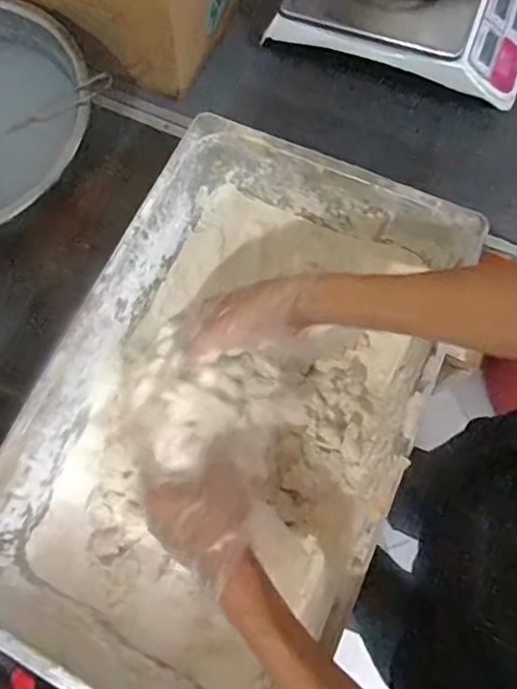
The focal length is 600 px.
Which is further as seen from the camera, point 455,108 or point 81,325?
point 455,108

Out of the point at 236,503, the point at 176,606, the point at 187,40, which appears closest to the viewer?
the point at 236,503

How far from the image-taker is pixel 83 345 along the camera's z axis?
598 mm

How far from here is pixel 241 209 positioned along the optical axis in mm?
702

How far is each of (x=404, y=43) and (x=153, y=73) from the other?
13.24 inches

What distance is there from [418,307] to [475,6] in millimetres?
463

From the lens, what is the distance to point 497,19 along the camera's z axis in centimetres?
73.2

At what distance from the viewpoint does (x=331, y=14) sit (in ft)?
2.268

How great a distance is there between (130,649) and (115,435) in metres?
0.203

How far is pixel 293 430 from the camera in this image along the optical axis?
0.616 m

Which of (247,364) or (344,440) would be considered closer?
(247,364)

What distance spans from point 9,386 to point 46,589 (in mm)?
241

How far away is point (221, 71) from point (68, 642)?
720 millimetres

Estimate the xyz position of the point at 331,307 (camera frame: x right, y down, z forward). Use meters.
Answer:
(0.061, -0.034, 0.511)

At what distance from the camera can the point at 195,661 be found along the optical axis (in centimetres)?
61.6

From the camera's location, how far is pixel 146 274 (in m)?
0.671

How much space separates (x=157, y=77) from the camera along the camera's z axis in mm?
793

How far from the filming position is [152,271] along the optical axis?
0.676 m

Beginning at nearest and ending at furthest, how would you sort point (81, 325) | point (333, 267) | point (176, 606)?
point (81, 325), point (176, 606), point (333, 267)

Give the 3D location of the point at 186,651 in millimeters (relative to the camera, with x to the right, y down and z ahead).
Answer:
(-71, 288, 621)

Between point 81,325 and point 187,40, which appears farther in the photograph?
point 187,40

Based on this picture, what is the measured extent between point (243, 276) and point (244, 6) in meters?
0.396

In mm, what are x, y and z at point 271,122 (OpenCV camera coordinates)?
(19, -338, 873)
